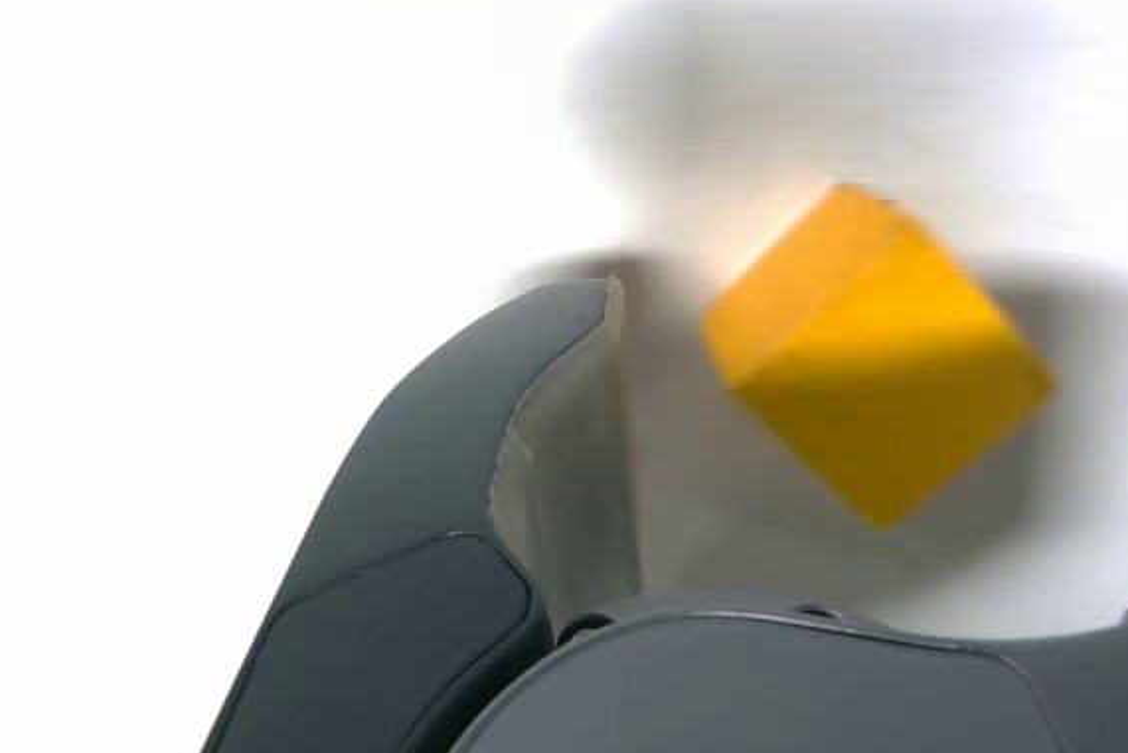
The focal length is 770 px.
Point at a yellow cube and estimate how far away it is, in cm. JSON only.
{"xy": [864, 346], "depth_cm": 12.4}
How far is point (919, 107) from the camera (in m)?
0.149
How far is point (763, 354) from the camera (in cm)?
12.7
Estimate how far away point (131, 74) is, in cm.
14.3
